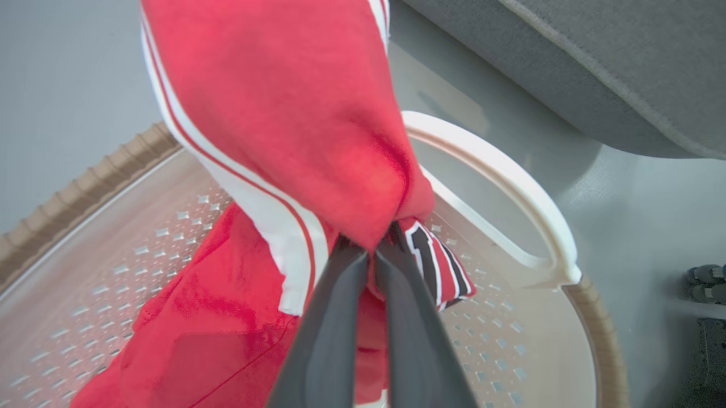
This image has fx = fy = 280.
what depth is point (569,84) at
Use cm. 24.1 cm
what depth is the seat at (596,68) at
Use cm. 21.1 cm
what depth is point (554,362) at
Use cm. 14.1 cm
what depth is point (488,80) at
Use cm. 34.1 cm
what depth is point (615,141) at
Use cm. 26.5 cm
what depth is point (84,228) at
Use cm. 9.8 cm
